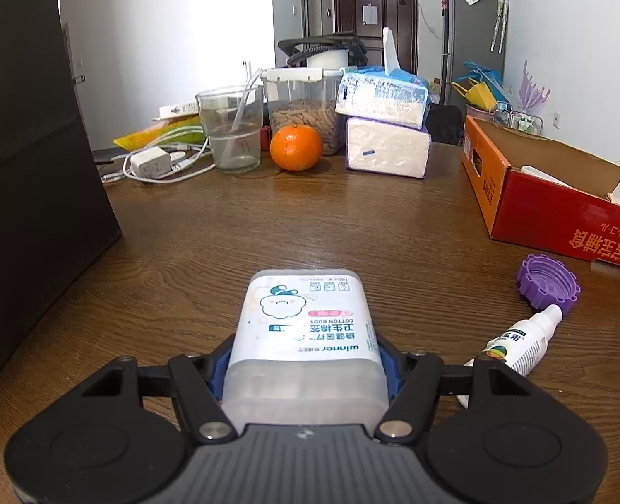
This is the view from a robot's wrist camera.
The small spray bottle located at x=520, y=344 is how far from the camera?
12.6 centimetres.
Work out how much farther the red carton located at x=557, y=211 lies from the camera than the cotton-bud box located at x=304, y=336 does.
9.4 centimetres.
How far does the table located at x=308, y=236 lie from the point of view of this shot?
25.4 centimetres.
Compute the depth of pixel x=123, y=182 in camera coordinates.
38.9 centimetres.
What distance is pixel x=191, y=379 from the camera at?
7.9 centimetres.
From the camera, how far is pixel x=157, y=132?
44.8 centimetres.
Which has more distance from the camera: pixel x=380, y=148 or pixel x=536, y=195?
Pixel x=380, y=148.
